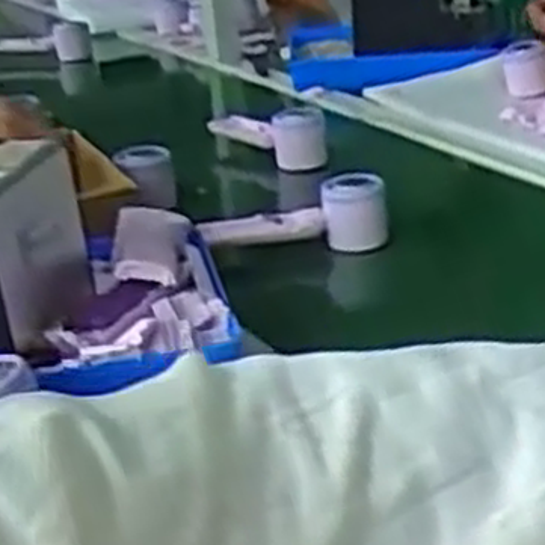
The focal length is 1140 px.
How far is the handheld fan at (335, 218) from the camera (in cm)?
101.9
